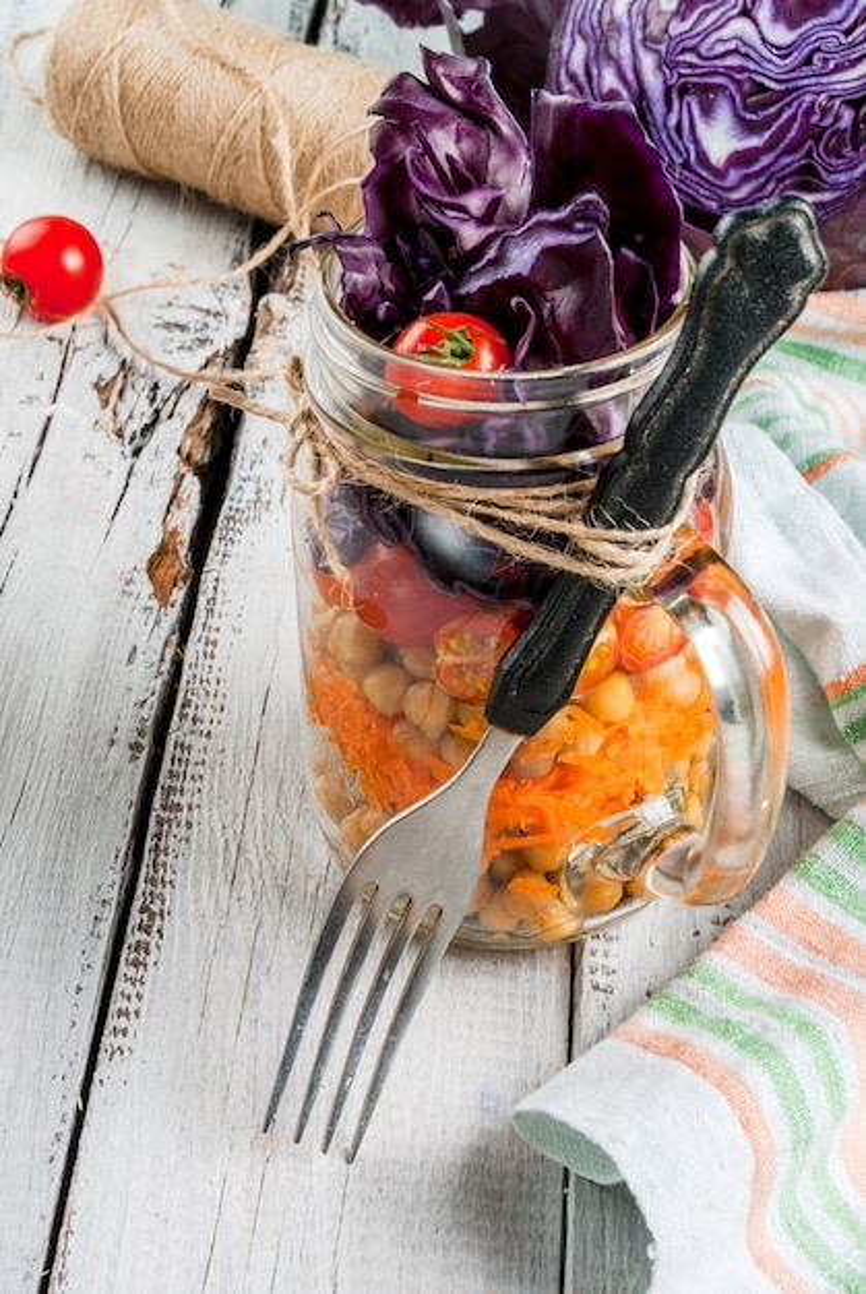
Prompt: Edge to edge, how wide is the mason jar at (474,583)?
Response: about 89 mm

